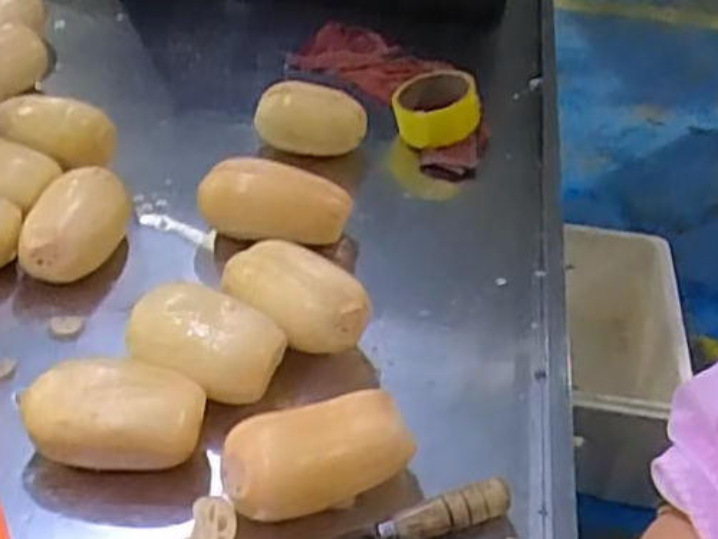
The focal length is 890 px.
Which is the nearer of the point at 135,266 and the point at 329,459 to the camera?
the point at 329,459

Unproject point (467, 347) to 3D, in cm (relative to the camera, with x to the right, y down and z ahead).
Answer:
(9.4, 6.7, 78.0)

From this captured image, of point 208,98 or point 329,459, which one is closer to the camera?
point 329,459

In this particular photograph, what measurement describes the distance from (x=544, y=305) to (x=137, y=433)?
15.70 inches

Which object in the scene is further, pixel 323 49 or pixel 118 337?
pixel 323 49

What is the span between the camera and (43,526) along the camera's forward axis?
0.626 m

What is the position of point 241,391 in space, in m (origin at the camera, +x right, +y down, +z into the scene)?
(-0.090, 0.093, 0.683)

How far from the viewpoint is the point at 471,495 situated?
24.23 inches

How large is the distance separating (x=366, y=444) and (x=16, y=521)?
0.818ft

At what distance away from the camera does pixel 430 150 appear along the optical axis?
39.82 inches

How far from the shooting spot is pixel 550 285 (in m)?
0.872

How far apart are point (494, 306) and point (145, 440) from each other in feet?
1.181

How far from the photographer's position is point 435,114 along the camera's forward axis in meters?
1.002

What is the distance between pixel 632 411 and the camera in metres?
1.537

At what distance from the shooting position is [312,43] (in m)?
1.169

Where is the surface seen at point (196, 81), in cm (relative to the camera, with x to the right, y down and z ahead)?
(-20.8, -24.1, 114.0)

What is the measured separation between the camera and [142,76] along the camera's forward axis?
3.584 ft

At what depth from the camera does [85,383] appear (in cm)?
61.9

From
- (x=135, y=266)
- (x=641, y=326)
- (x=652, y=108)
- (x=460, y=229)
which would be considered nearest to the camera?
(x=135, y=266)

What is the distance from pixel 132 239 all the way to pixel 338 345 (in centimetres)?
26.4

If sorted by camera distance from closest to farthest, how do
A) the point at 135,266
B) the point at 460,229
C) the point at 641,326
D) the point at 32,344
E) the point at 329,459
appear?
the point at 329,459
the point at 32,344
the point at 135,266
the point at 460,229
the point at 641,326

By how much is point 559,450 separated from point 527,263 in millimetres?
252

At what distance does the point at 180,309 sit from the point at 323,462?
0.568ft
